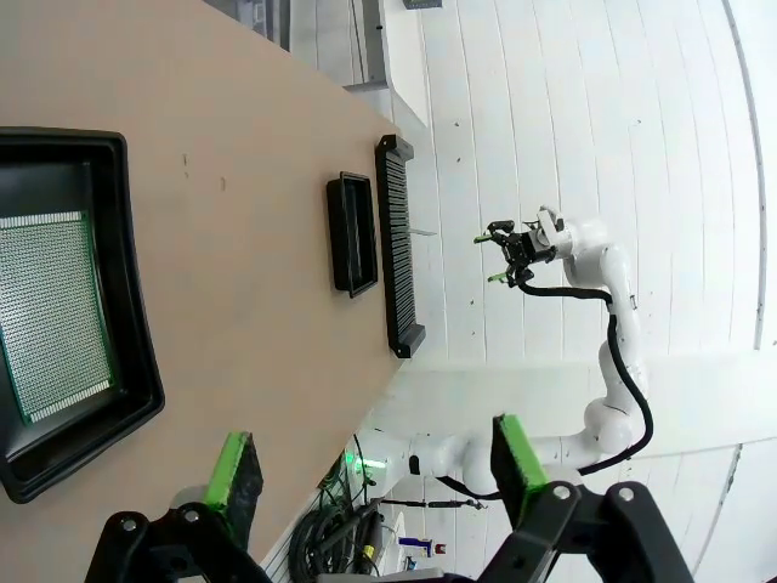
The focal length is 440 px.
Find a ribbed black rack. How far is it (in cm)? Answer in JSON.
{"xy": [392, 152], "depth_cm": 89.5}
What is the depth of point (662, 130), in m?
1.704
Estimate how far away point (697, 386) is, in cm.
181.3
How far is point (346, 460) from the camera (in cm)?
104.0
